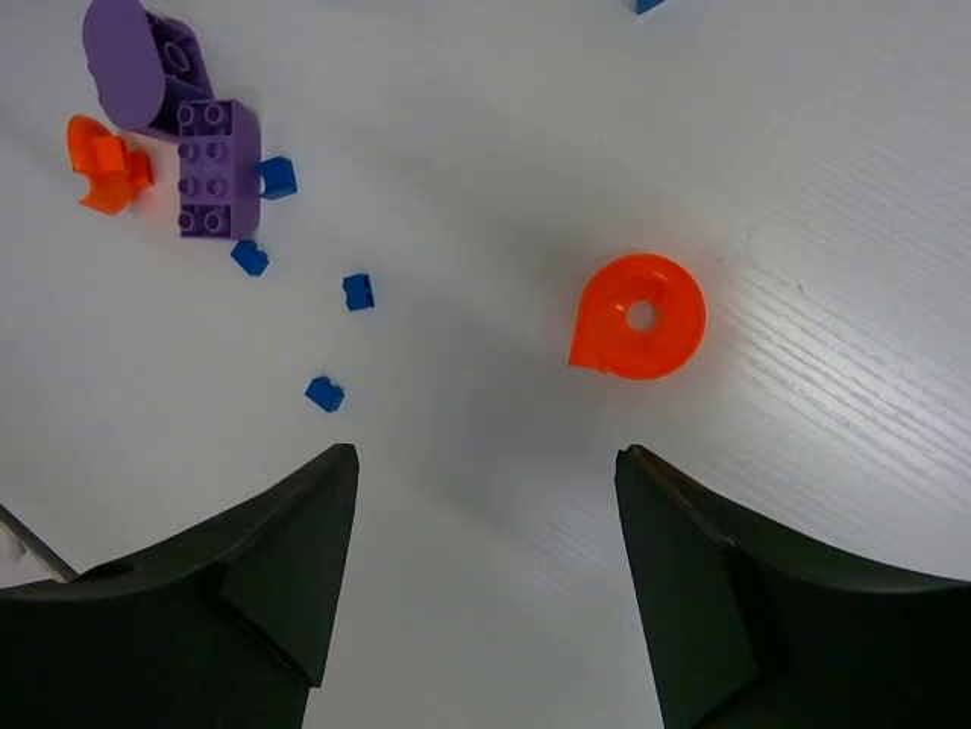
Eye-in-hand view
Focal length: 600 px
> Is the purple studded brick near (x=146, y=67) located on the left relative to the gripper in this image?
yep
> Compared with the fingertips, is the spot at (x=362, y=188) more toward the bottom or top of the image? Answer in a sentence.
The spot at (x=362, y=188) is closer to the top edge than the fingertips.
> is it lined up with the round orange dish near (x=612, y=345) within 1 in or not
nope
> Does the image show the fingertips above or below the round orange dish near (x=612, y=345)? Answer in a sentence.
The fingertips appear below the round orange dish near (x=612, y=345) in the image.
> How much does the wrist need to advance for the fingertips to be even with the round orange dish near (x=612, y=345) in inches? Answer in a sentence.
For the fingertips to be even with the round orange dish near (x=612, y=345), the arm must advance 3.1 in.
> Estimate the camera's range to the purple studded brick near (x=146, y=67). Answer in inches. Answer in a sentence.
Measured from the camera, the purple studded brick near (x=146, y=67) is 10.4 in away.
